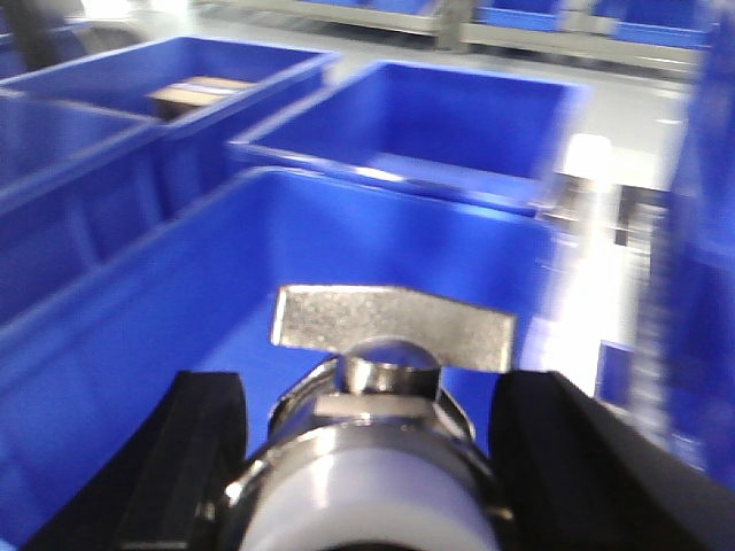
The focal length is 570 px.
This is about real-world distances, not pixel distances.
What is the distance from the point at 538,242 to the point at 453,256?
0.08 metres

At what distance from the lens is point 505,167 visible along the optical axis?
0.94 m

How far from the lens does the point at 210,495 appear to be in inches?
3.33

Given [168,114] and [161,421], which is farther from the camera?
[168,114]

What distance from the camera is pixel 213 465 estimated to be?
8.8 cm

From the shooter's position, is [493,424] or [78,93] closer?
[493,424]

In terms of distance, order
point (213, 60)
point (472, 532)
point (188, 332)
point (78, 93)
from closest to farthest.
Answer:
point (472, 532)
point (188, 332)
point (78, 93)
point (213, 60)

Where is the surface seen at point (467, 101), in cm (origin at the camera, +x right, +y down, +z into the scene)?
(16.0, -25.0, 90.7)

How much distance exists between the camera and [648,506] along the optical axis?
72 mm

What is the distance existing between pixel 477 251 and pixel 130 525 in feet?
1.64

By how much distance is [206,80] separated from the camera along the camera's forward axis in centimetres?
100.2

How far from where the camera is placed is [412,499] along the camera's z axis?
0.08 metres

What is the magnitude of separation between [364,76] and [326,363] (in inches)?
31.58

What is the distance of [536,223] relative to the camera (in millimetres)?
521

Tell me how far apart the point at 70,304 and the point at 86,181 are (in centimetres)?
21.4

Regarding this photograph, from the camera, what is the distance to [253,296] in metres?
0.59

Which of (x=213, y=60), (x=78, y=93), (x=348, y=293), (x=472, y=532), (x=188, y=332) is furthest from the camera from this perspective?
(x=213, y=60)

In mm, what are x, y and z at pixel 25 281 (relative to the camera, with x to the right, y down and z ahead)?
(-310, 22, 518)

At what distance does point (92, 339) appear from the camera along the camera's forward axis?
1.315 feet

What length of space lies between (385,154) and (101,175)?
53.4 cm

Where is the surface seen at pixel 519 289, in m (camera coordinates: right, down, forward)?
(0.144, 0.030, 0.538)

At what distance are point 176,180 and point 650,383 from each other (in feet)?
1.80

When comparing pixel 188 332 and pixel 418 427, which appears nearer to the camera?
pixel 418 427
